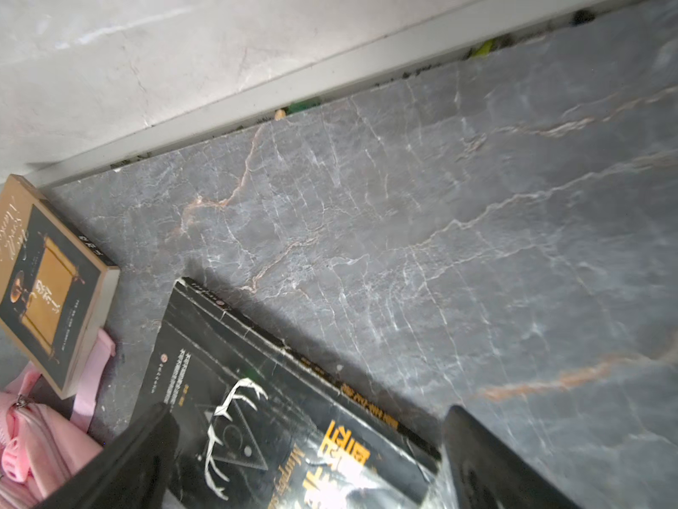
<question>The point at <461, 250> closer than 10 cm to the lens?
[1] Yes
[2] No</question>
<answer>2</answer>
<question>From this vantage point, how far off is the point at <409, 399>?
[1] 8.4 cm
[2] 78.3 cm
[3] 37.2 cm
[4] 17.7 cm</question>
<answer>4</answer>
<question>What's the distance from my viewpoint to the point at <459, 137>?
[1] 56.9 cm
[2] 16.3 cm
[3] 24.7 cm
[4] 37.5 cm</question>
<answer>2</answer>
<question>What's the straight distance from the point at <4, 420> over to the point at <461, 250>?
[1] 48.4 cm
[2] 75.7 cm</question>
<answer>1</answer>
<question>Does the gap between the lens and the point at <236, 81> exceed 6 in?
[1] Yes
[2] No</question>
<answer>1</answer>
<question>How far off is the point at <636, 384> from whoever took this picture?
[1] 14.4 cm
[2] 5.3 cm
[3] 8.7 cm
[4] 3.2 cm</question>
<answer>1</answer>
